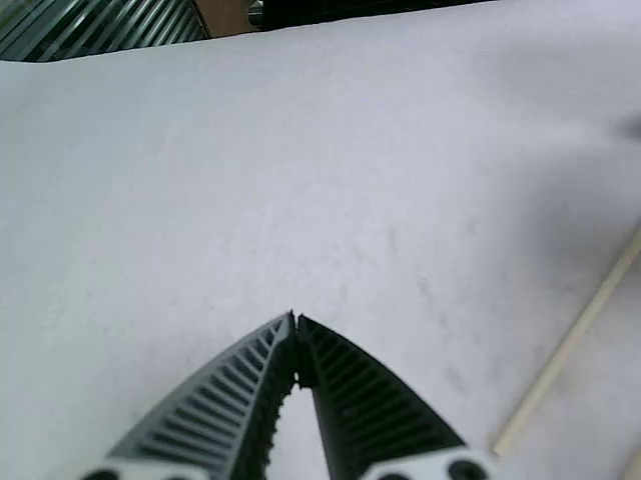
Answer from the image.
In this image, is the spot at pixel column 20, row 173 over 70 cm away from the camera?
no
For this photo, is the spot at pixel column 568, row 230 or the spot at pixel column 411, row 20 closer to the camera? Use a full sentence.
Weighing the spot at pixel column 568, row 230 against the spot at pixel column 411, row 20 for camera distance, the nearer is the spot at pixel column 568, row 230.
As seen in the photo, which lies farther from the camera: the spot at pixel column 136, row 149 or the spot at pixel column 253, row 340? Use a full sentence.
In terms of distance to the camera, between the spot at pixel column 136, row 149 and the spot at pixel column 253, row 340 the larger belongs to the spot at pixel column 136, row 149.
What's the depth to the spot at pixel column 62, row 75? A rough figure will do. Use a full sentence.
Judging by eye, the spot at pixel column 62, row 75 is 52 cm from the camera.
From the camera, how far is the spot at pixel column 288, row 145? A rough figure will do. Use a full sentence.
The distance between the lens and the spot at pixel column 288, row 145 is 35 cm.
